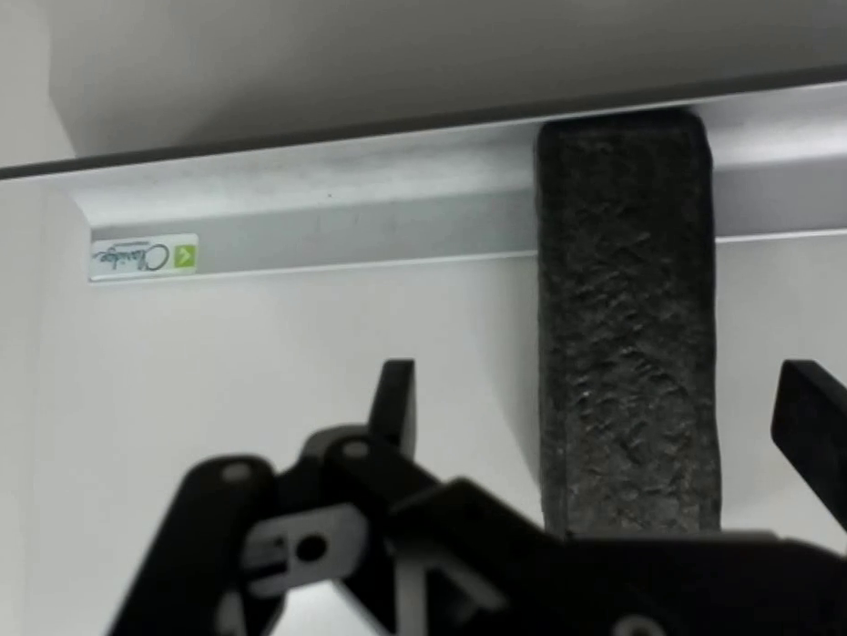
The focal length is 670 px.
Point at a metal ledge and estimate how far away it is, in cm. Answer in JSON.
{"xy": [317, 209], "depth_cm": 25.8}
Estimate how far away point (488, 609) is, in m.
0.080
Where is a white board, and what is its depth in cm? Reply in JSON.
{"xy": [271, 363], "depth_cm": 26.4}
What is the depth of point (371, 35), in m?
0.266
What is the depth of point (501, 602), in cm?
7.8
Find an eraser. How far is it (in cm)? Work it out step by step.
Pixel: (629, 318)
Edges: (539, 325), (715, 321)
Size in pixels = sqrt((715 - 539)^2 + (325 - 321)^2) = 176 px
Physical size: about 4.9 cm
Depth = focal length * physical size / size in pixels = 670 * 4.9 / 176 = 18.7 cm
